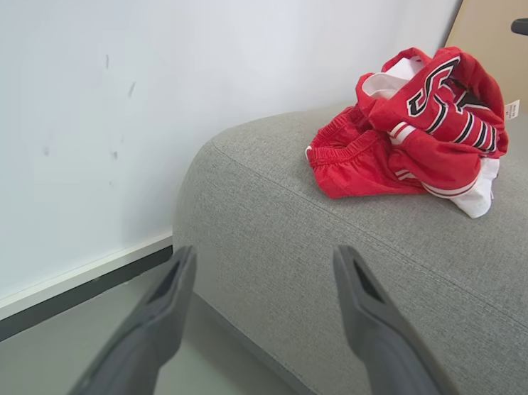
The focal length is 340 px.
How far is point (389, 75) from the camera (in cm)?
37.2
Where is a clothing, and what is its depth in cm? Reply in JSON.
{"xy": [414, 142], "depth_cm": 33.2}
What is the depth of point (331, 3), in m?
0.680
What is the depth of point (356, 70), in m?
0.886
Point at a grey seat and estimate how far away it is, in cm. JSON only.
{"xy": [506, 282], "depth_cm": 30.5}
